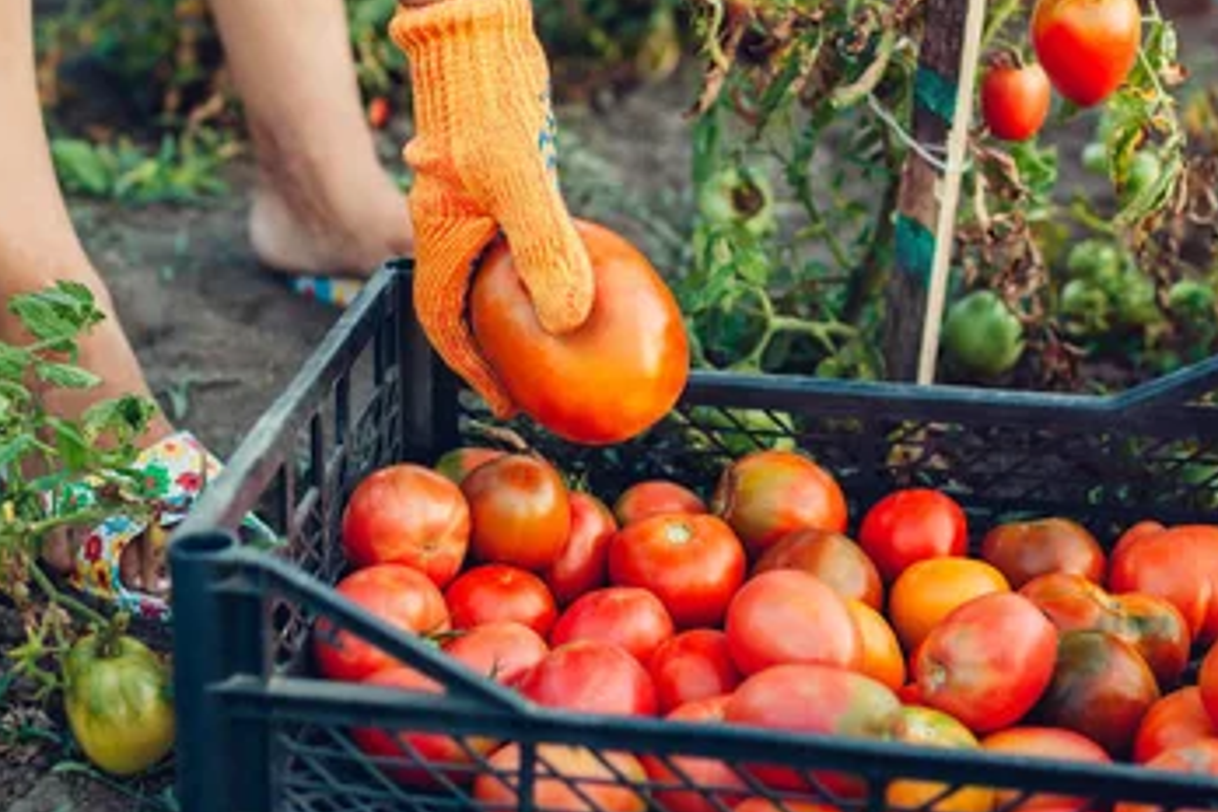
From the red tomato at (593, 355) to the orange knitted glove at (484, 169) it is 0.10 m.
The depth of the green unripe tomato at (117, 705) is 1.28 m.
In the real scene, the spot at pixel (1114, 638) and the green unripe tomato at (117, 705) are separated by 0.45 m, point to point.
